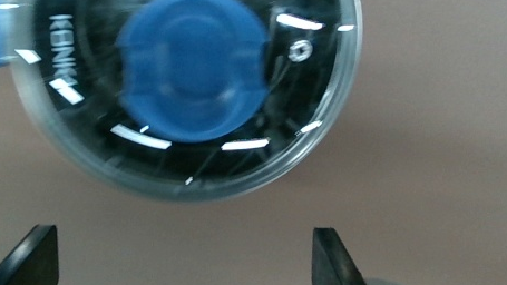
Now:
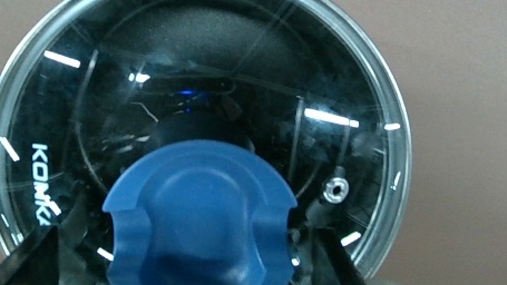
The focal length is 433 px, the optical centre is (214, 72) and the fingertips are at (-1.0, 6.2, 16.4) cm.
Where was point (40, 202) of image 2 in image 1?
[59, 64]
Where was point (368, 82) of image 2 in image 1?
out of view
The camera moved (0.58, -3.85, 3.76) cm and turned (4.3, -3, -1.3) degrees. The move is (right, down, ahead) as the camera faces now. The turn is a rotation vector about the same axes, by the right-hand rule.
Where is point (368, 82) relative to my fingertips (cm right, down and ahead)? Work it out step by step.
In image 1: out of view, so can't triangulate
Estimated depth ≈ 17.7 cm
Right of the camera = (x - centre x) × depth / focal length = (368 - 214) × 17.7 / 433 = 6.3 cm
Down from the camera = (y - centre y) × depth / focal length = (82 - 72) × 17.7 / 433 = 0.4 cm
Offset = (right, down, depth) - fingertips = (6.3, 0.4, 17.7) - (-1.0, 6.2, 16.4) = (7.3, -5.8, 1.3) cm
Between the fingers? no
